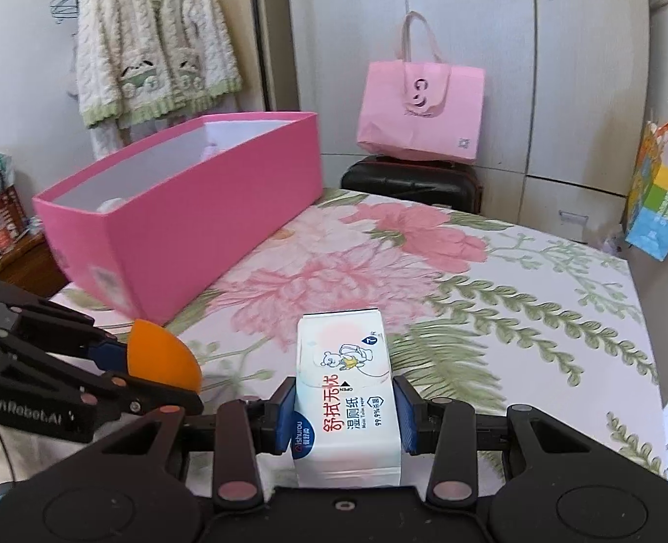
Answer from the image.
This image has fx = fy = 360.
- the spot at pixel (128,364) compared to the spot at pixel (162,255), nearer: the spot at pixel (128,364)
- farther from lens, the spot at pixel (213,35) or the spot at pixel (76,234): the spot at pixel (213,35)
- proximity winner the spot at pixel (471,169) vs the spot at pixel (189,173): the spot at pixel (189,173)
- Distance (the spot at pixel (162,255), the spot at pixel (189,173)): 6.8 cm
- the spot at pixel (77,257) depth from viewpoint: 28.0 cm
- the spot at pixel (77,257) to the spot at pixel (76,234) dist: 4.2 cm
